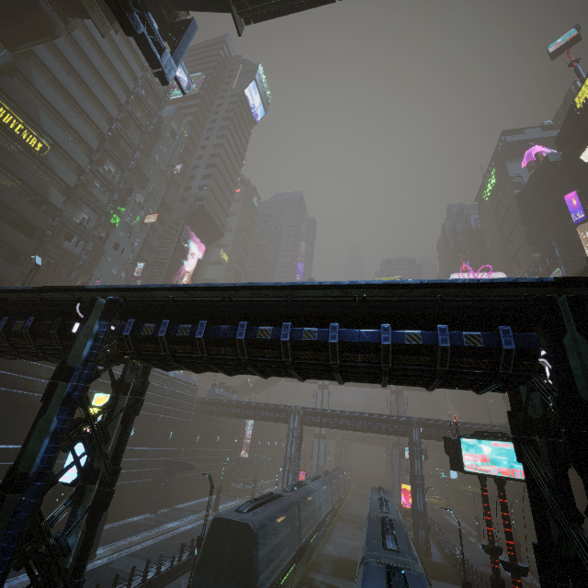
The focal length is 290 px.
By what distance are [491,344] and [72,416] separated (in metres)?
11.8

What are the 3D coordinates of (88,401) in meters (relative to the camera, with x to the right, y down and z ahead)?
(-6.53, 3.40, 9.34)

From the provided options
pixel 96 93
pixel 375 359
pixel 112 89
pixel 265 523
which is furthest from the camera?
pixel 112 89

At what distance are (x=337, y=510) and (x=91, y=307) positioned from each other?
1676 inches

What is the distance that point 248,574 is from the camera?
1205cm

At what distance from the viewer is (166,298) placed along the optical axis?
10.1 m

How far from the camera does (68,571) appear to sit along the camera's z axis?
8688 millimetres

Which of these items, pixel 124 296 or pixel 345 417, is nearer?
pixel 124 296

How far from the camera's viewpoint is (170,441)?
1318 inches

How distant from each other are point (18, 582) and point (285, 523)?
14.2 metres

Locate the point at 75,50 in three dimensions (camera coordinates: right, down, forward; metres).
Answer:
(-24.58, -27.48, 33.12)

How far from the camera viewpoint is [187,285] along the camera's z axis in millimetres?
8922

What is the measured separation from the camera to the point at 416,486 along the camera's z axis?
29844mm

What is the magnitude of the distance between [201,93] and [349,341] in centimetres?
7719

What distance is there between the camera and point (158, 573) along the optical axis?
1641cm

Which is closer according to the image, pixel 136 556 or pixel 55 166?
pixel 136 556

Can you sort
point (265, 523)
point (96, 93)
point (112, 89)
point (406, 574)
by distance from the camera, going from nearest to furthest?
point (406, 574) < point (265, 523) < point (96, 93) < point (112, 89)

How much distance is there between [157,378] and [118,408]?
73.8 ft

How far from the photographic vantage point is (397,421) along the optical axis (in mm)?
32719

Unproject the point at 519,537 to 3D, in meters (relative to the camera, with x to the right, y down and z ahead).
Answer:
(27.40, 29.52, 35.72)

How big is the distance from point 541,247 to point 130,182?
69.7 metres

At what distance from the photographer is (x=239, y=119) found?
6944 cm

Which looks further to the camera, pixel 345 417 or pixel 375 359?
pixel 345 417
